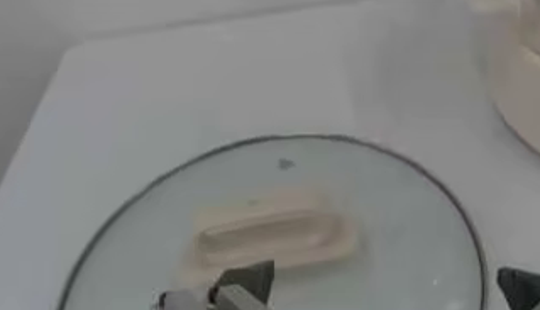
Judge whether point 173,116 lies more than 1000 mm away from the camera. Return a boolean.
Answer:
false
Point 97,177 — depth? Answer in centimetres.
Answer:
approximately 49.4 cm
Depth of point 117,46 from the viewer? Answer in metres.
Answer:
approximately 0.663 m
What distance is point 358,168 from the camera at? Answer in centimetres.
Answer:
approximately 43.9 cm
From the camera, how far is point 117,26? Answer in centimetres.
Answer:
approximately 67.4 cm
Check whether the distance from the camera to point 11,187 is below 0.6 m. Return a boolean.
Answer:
true
